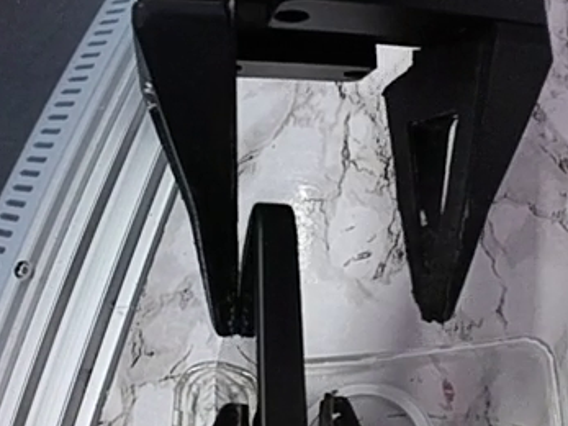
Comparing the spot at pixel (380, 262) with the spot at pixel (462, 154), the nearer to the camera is the spot at pixel (462, 154).
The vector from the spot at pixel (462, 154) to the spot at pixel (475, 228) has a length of 1.9cm.
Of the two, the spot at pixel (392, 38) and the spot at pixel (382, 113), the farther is the spot at pixel (382, 113).
